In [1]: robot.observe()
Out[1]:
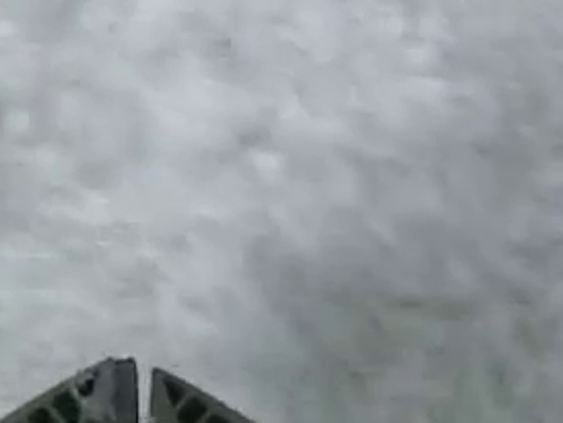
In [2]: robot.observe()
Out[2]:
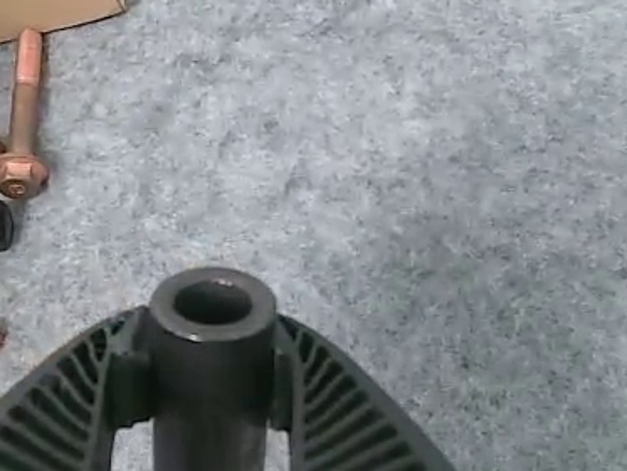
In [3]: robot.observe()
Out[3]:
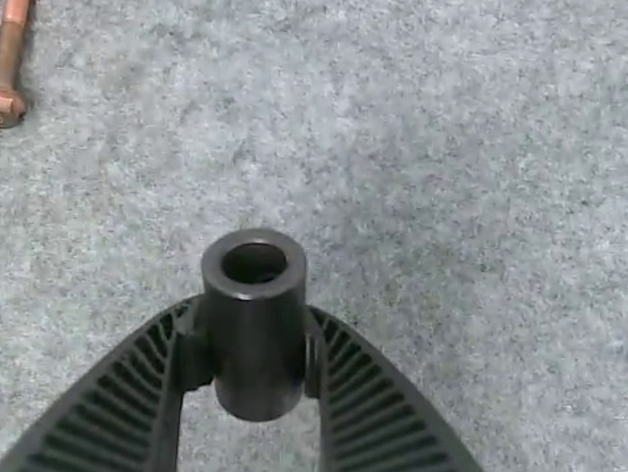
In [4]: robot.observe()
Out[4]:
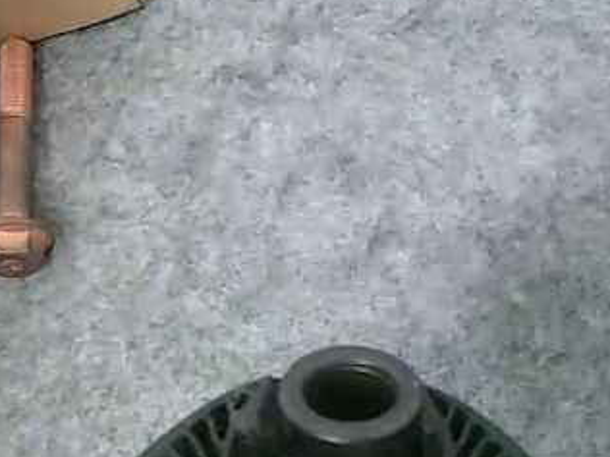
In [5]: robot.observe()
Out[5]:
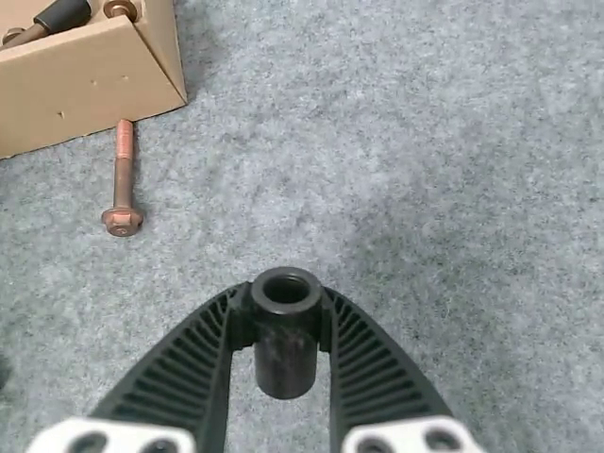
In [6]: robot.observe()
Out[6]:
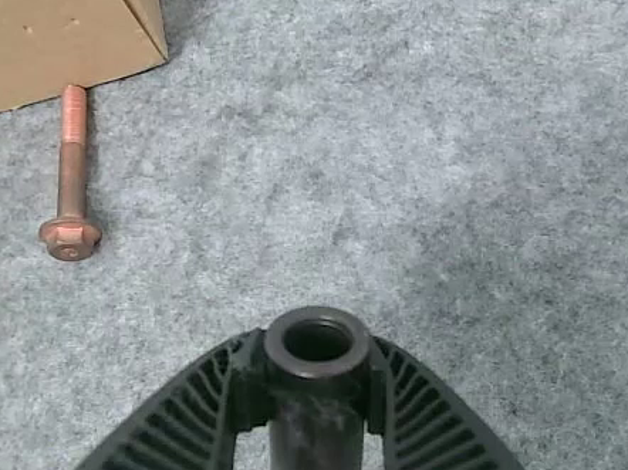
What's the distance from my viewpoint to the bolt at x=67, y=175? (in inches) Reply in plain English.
I'd say 9.8 inches.
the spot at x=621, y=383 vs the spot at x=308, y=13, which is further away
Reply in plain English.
The spot at x=308, y=13.
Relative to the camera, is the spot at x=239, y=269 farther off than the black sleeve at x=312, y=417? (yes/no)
Yes
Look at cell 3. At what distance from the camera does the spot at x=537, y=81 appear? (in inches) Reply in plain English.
Around 10.8 inches.
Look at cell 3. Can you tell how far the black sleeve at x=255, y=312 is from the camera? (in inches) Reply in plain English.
Roughly 4.4 inches.
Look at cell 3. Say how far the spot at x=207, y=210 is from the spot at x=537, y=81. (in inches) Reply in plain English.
Around 6.3 inches, point to point.
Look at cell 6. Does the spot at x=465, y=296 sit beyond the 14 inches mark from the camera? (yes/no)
No
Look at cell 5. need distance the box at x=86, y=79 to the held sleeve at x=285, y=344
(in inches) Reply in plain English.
I get 7.5 inches.
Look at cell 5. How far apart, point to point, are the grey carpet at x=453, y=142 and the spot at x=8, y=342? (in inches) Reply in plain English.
Straight line: 10.4 inches.
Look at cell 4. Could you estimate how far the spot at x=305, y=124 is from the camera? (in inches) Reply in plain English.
9.7 inches from the camera.
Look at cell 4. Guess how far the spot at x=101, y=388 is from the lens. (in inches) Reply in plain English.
The depth is 9.1 inches.
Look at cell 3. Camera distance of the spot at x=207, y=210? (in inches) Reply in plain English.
9.4 inches from the camera.
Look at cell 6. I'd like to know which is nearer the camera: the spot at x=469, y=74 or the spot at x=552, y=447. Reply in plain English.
The spot at x=552, y=447, I think.
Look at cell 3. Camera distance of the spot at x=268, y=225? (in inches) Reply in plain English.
The depth is 9.5 inches.
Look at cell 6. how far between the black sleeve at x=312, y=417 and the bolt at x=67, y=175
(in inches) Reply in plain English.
Somewhere around 6.6 inches.
